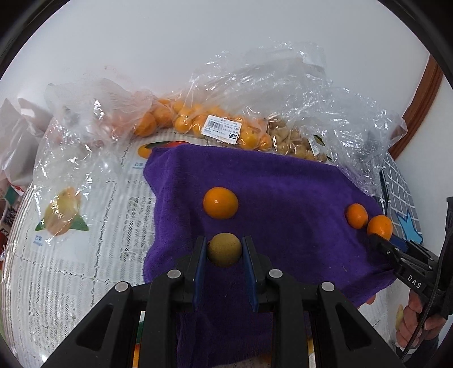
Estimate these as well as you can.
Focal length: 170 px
Q1. Width of the small brownish-green round fruit at (224, 250) please. In centimetres, please.
A1. 2.2 centimeters

Q2. Which object, the purple towel or the small brownish-green round fruit at (224, 250), has more distance to the camera?
A2. the purple towel

